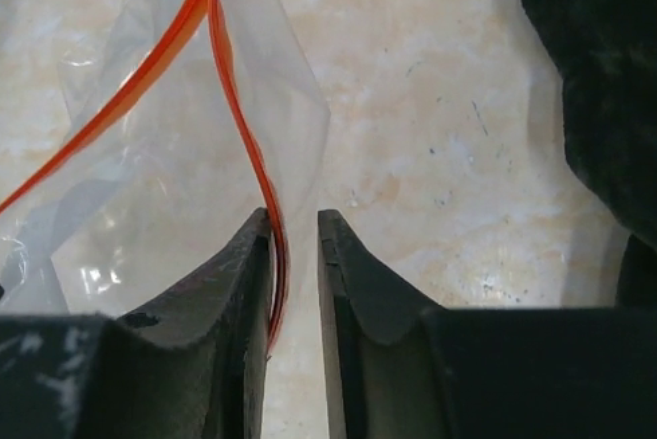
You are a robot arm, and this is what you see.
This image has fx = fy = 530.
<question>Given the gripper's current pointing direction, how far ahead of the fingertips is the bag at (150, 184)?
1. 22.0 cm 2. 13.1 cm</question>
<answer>2.</answer>
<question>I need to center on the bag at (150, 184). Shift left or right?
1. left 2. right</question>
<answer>1.</answer>
